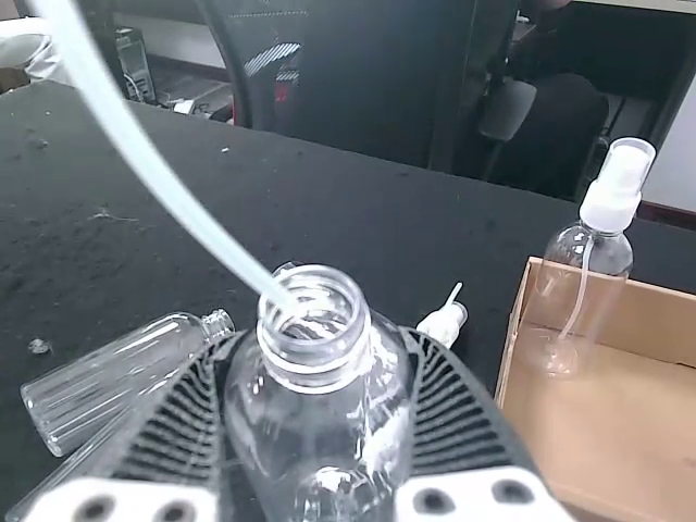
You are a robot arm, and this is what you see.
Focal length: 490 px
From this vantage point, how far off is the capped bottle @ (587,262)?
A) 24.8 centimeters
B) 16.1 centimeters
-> A) 24.8 centimeters
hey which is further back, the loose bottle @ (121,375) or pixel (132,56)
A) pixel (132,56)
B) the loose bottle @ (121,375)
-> A) pixel (132,56)
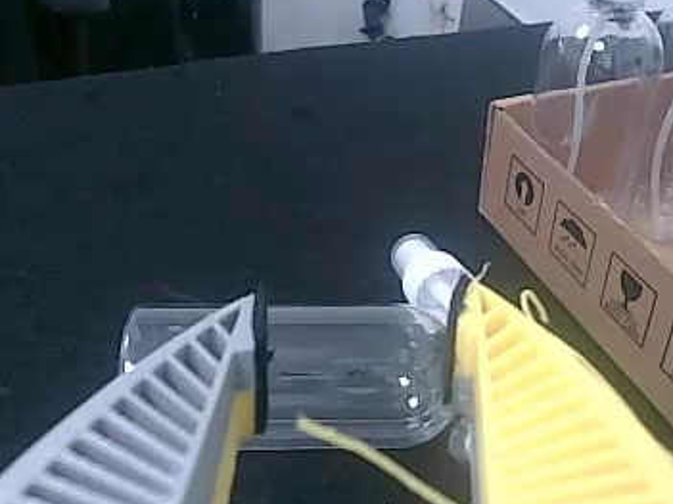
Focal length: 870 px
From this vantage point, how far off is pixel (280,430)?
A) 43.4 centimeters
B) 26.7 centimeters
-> B) 26.7 centimeters
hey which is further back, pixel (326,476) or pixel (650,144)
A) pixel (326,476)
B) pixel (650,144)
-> B) pixel (650,144)
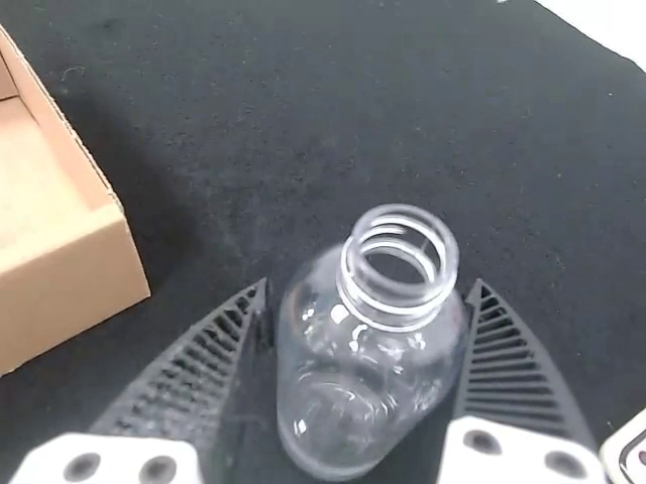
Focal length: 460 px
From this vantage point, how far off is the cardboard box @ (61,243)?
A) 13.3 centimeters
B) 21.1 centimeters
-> A) 13.3 centimeters
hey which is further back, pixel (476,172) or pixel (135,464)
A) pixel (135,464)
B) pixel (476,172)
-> B) pixel (476,172)
